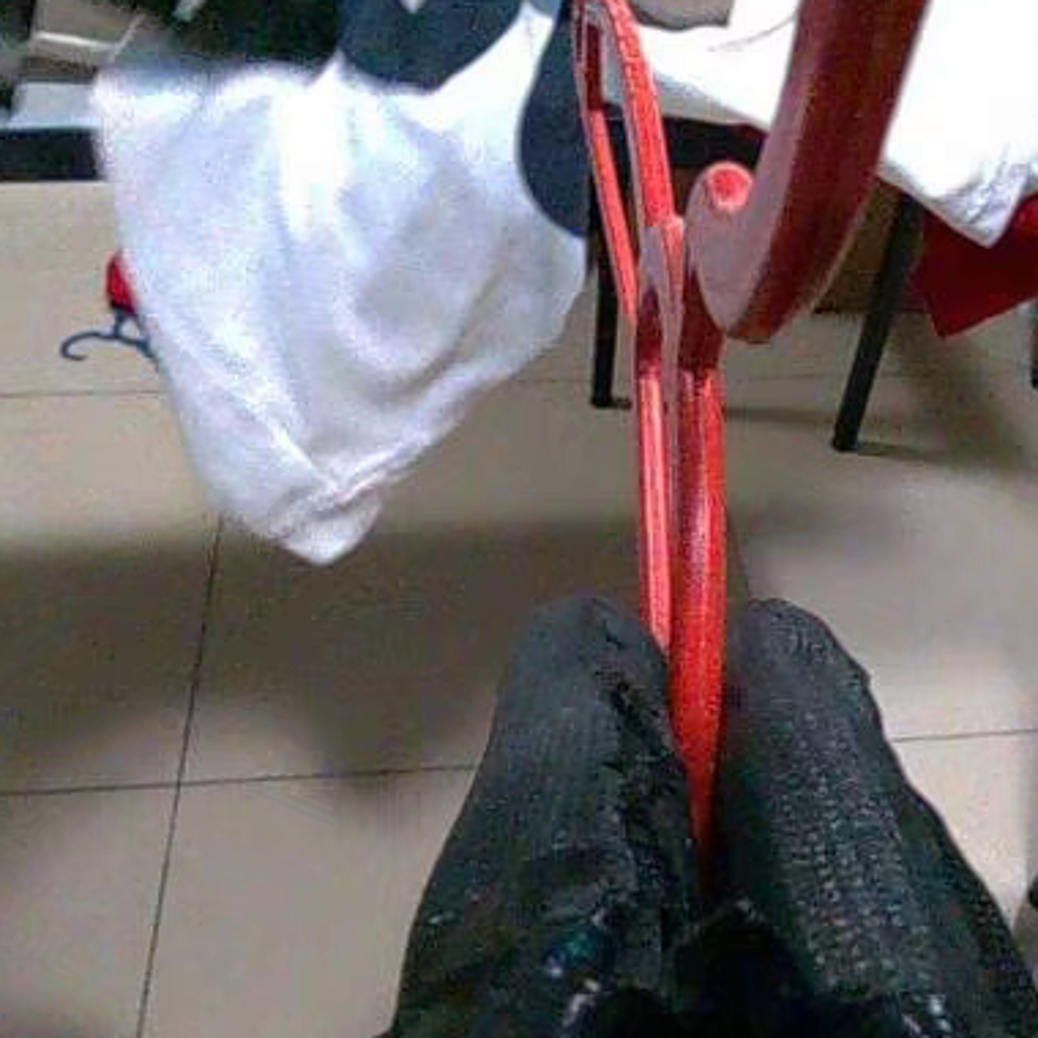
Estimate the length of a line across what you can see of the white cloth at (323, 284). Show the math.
Real size ≈ 12.7 cm
Opposite edges: (152, 329), (559, 224)
Size in pixels = sqrt((559 - 152)^2 + (329 - 224)^2) = 420 px
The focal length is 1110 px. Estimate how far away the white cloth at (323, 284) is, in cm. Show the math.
Distance = focal length * real size / size in pixels = 1110 * 12.7 / 420 = 33.6 cm
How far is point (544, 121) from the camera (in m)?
0.31
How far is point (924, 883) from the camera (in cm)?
6.2
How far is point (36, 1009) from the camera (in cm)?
88.1
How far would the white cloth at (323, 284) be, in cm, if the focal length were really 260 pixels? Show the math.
Distance = focal length * real size / size in pixels = 260 * 12.7 / 420 = 7.9 cm
